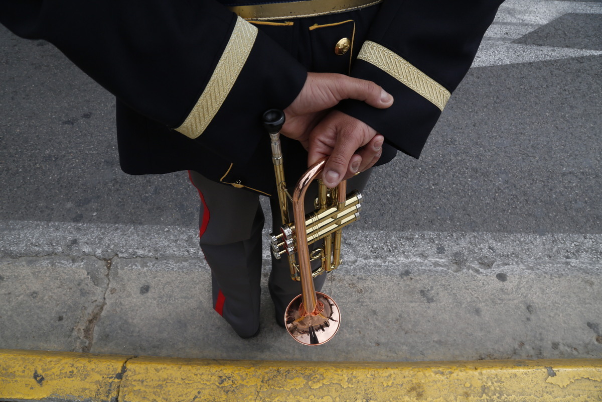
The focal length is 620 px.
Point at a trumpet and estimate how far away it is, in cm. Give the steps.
Pixel: (306, 232)
Opposite edges: (281, 111), (319, 344)
Span in the image = √((319 - 281)² + (344 - 111)²) = 236 px
Actual span ≈ 44.9 cm
Distance = focal length × actual span / span in the image = 620 × 44.9 / 236 = 118.0 cm
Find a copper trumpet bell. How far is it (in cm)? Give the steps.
Pixel: (312, 322)
Opposite edges: (286, 325), (340, 316)
Span in the image = √((340 - 286)² + (325 - 316)²) = 55 px
Actual span ≈ 12.4 cm
Distance = focal length × actual span / span in the image = 620 × 12.4 / 55 = 139.8 cm
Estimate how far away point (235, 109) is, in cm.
100.7
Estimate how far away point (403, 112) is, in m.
1.06
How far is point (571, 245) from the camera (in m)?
1.85
